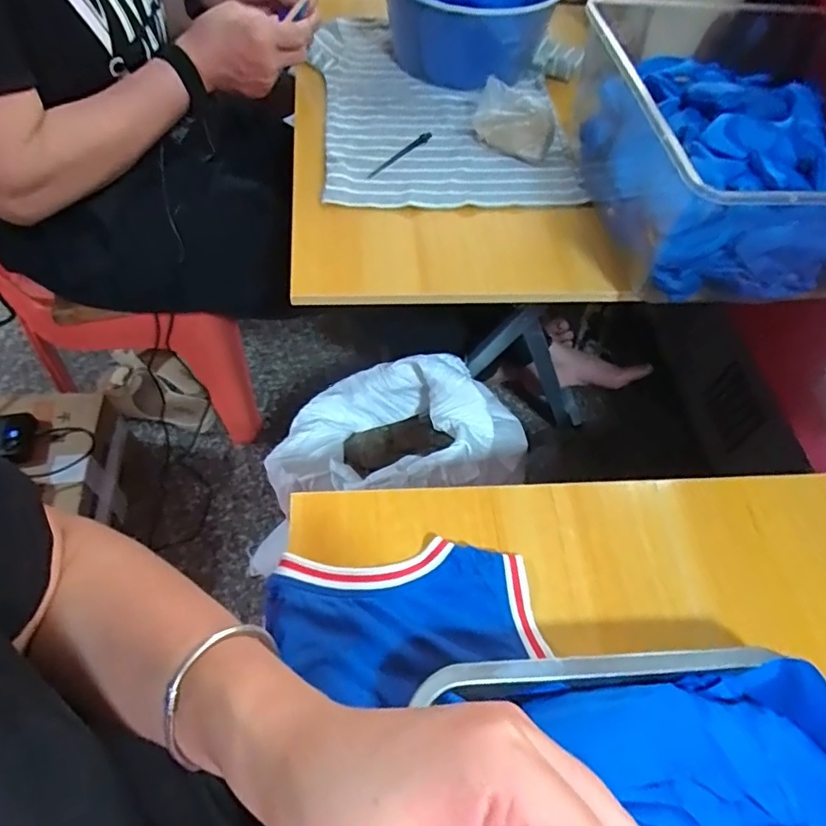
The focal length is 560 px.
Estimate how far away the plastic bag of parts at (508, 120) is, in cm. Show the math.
Edge pixels: (474, 110), (553, 139)
True size ≈ 9.4 cm
Size in pixels = √((553 − 474)² + (139 − 110)²) = 84 px
Depth = focal length × true size ÷ size in pixels = 560 × 9.4 ÷ 84 = 62.7 cm
